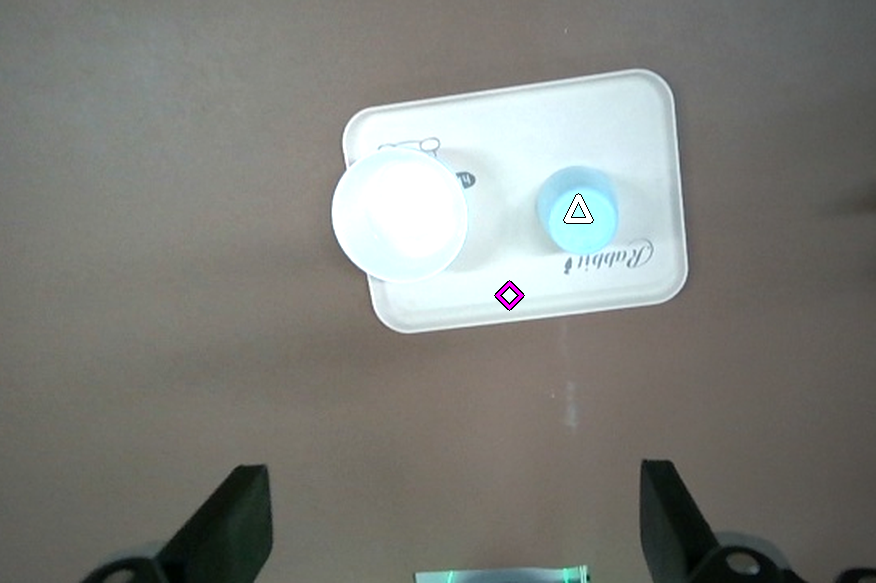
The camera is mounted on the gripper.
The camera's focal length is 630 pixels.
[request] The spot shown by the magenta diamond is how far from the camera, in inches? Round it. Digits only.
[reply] 24
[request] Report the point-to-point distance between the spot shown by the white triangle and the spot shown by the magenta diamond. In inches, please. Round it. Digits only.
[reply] 6
